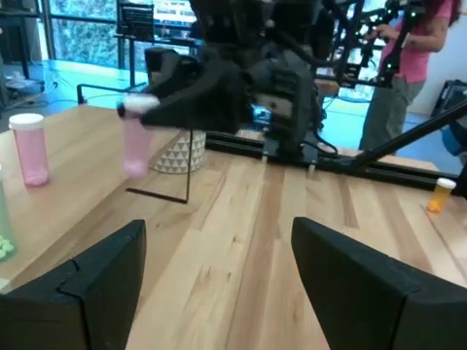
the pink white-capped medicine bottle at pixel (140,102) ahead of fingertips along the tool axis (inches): 5.9
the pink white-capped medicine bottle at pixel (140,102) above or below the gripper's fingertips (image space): above
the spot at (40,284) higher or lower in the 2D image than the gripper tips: lower
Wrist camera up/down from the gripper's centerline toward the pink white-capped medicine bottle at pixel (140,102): up
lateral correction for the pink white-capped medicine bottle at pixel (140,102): left
